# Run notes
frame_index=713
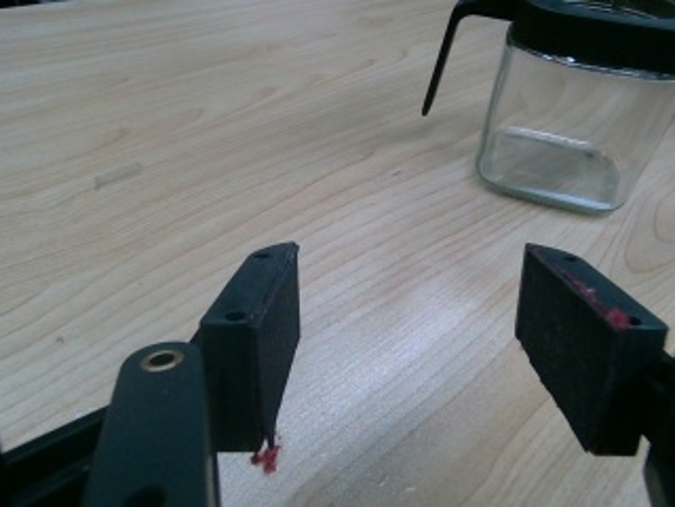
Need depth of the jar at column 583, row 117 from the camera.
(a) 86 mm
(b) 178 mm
b

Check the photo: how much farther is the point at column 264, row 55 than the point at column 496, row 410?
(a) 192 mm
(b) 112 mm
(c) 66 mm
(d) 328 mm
a

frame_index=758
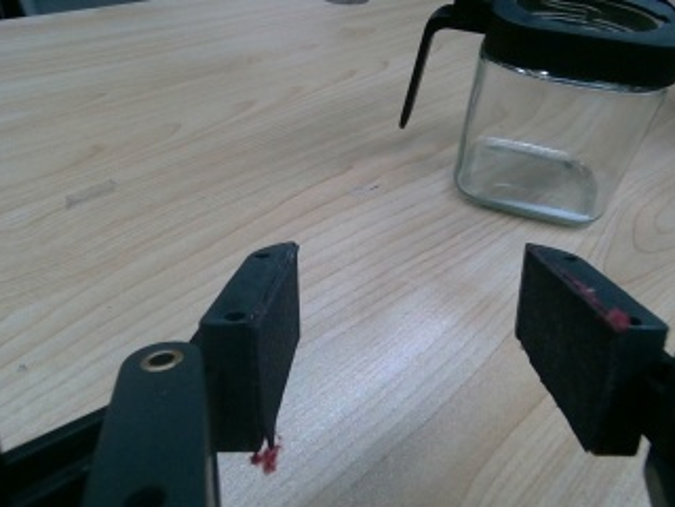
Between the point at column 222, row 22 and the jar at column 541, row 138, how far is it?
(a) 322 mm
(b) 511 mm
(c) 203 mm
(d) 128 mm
a

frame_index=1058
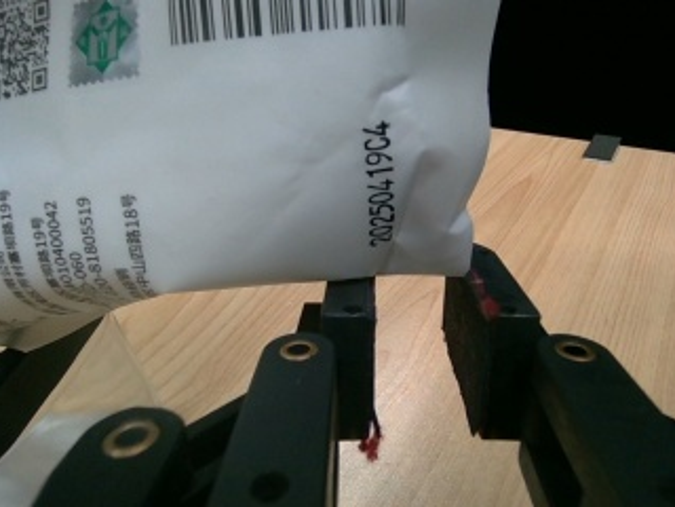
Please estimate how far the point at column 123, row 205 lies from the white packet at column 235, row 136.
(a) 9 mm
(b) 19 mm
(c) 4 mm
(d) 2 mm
b

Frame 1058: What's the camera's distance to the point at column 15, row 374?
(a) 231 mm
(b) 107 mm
b

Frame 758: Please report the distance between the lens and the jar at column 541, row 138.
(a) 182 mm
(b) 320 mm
a

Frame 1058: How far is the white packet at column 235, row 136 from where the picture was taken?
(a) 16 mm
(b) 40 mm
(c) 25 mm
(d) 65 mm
d

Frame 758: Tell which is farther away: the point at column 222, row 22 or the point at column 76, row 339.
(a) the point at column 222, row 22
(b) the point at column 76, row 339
a

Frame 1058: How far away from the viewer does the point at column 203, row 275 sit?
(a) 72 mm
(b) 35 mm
a

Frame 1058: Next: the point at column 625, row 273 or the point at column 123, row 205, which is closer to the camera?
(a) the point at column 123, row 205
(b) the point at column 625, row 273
a

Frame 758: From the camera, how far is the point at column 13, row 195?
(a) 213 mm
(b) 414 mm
a

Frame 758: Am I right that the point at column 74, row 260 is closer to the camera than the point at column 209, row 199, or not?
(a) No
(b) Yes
b

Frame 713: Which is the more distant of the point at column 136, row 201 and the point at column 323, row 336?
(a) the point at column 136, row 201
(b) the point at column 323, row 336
a

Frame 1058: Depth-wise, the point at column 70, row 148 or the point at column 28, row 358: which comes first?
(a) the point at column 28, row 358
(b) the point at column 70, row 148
b

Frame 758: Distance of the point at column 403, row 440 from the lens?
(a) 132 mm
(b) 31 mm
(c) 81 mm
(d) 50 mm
a

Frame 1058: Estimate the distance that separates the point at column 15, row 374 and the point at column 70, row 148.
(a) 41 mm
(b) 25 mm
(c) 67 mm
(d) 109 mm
c

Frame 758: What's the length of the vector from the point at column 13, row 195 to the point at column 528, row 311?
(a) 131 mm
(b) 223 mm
b

